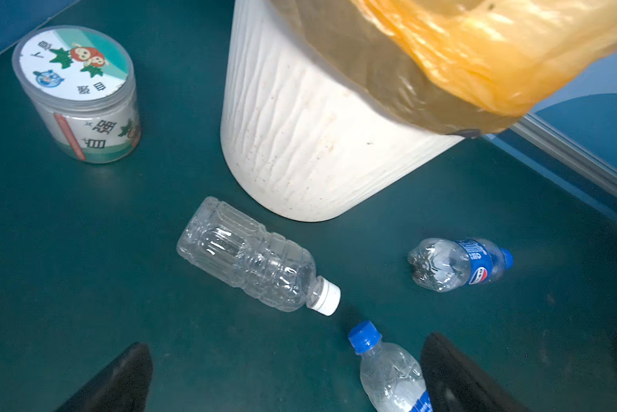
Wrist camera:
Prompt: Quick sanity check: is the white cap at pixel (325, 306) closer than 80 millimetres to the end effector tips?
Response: no

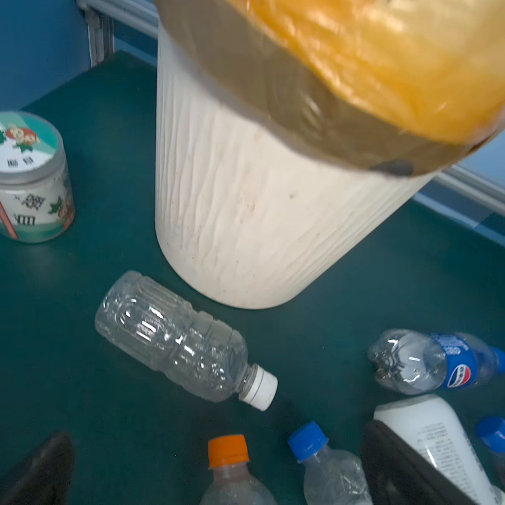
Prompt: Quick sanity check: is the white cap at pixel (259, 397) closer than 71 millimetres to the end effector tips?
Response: no

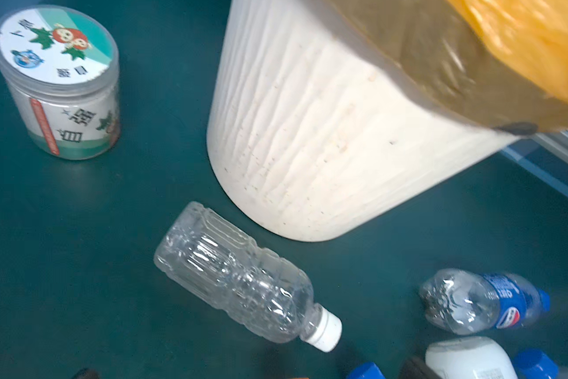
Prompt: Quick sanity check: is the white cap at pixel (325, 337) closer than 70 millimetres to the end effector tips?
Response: no

